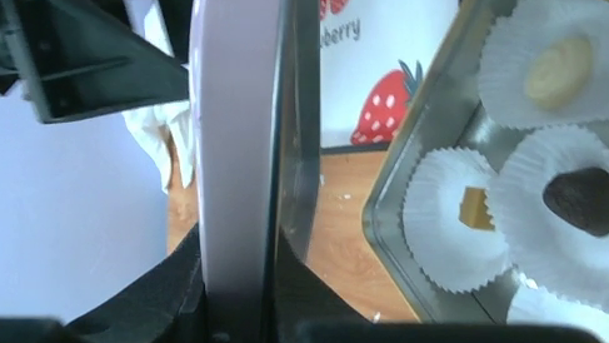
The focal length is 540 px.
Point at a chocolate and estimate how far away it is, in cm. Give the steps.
Pixel: (580, 199)
Opposite edges: (571, 225), (600, 167)
Apparent size = √((600 − 571)² + (225 − 167)²) = 65 px
Real size ≈ 3.0 cm
Depth = focal length × real size ÷ apparent size = 540 × 3.0 ÷ 65 = 24.9 cm
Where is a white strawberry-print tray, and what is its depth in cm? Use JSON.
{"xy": [389, 1], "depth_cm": 40.6}
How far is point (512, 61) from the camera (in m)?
0.289
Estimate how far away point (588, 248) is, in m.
0.251
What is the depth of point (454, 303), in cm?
30.5
